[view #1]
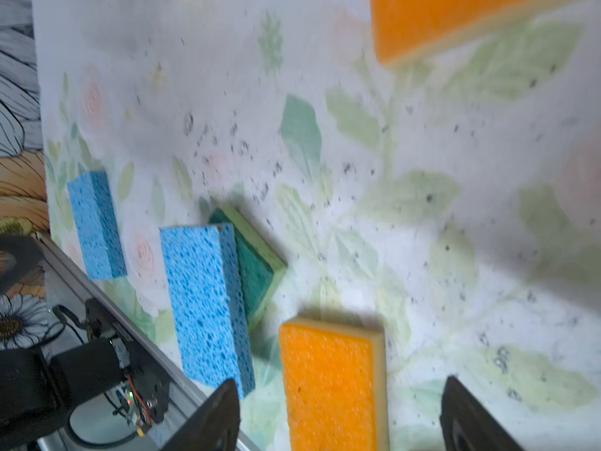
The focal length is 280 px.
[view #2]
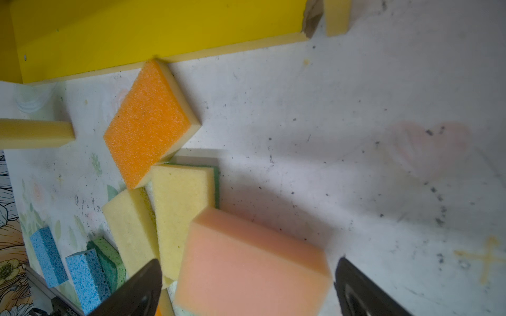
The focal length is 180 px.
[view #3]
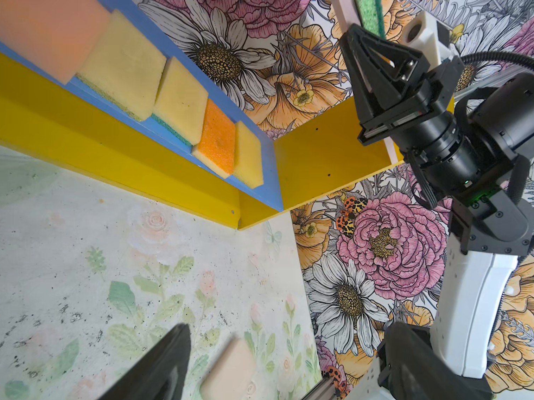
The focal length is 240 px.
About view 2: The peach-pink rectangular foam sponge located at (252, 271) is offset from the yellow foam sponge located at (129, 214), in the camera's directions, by 143 millimetres to the right, 15 millimetres down and 88 millimetres back.
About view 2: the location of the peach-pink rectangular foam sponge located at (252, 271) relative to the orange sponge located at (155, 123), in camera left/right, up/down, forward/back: 90 millimetres to the right, 106 millimetres down and 45 millimetres back
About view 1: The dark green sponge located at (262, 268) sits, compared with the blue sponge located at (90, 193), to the right in the photo.
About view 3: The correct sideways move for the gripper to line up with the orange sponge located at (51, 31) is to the left.
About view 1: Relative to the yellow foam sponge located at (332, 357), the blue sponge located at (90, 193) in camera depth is farther.
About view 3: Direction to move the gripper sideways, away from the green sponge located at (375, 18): left.
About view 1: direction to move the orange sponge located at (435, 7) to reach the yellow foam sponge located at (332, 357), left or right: left
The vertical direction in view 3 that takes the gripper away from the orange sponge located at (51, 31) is down.
